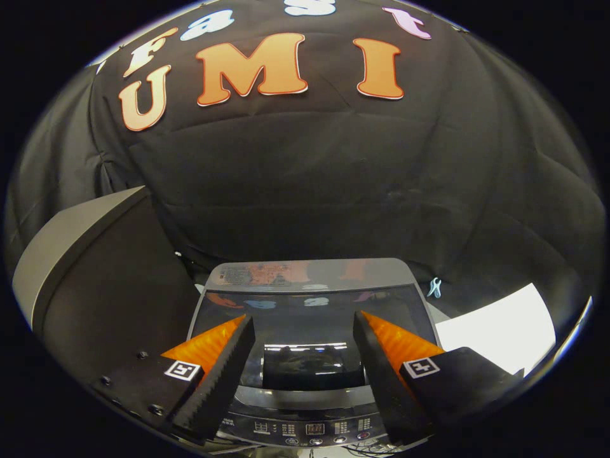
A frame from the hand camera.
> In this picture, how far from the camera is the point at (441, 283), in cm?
About 101.6 cm.
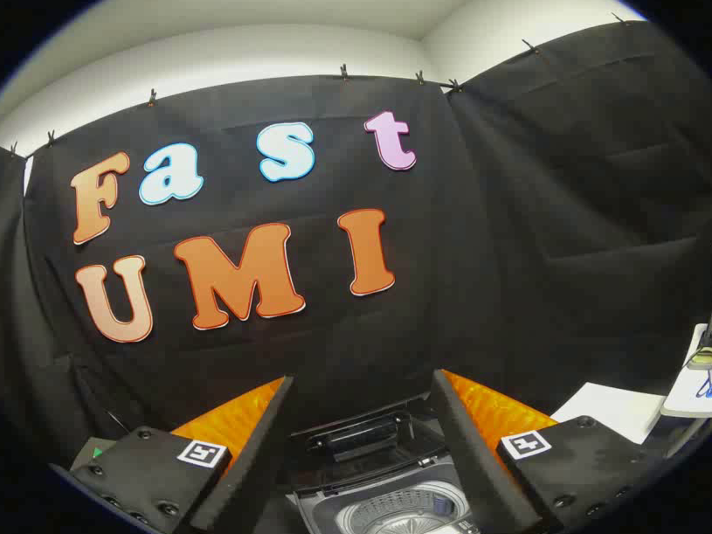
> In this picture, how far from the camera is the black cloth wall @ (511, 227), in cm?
About 101.2 cm.
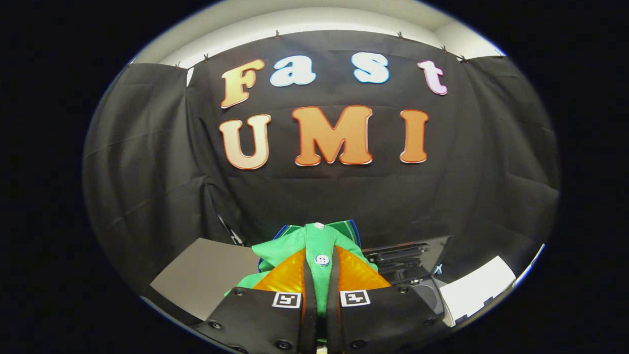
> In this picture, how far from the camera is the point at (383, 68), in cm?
About 64.6 cm.
